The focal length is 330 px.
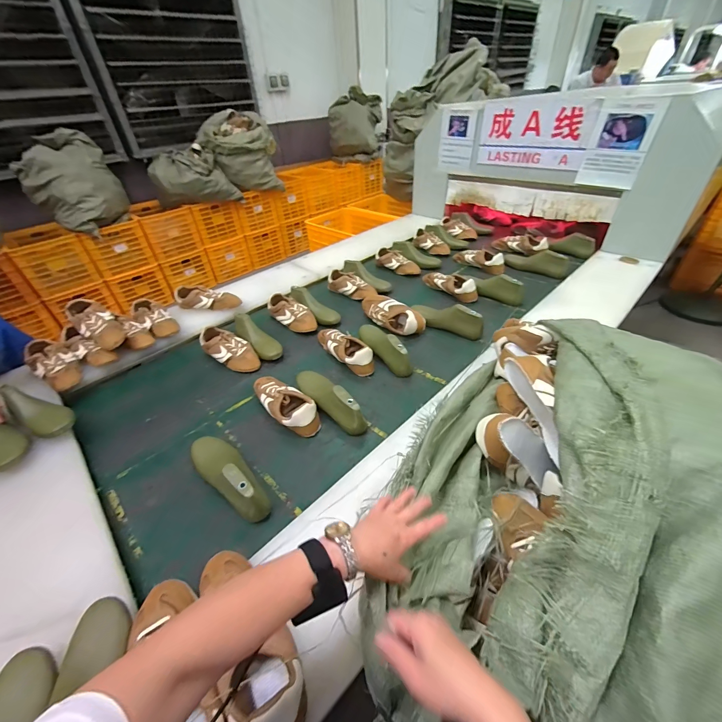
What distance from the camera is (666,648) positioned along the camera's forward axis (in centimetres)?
37.4

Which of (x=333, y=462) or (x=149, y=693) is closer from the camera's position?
(x=149, y=693)

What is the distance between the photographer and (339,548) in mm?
383

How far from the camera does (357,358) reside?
3.269 feet

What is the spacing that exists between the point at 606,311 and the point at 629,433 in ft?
2.671

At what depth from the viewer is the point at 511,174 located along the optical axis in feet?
5.397

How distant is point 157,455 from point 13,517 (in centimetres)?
26.3

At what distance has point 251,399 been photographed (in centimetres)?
96.7

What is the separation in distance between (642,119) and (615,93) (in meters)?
0.165

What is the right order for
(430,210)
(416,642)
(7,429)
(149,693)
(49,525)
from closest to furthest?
(149,693), (416,642), (49,525), (7,429), (430,210)

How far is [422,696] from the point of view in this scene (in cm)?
29.5

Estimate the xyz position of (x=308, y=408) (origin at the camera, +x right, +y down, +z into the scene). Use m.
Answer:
(-0.134, 0.122, 0.852)

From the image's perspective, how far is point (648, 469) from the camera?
433 mm

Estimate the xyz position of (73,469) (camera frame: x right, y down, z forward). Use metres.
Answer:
(-0.674, 0.254, 0.776)

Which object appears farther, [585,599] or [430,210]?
[430,210]

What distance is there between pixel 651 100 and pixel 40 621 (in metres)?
2.202

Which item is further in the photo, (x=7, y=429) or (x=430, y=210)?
(x=430, y=210)

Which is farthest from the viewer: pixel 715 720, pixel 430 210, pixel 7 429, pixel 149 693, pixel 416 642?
pixel 430 210

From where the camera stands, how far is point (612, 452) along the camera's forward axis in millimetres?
454

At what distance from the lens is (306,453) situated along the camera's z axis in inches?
32.42

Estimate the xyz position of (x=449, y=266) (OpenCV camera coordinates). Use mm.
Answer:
(447, -476, 1670)

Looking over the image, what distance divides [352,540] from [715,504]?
18.31 inches

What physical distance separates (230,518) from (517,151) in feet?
6.208
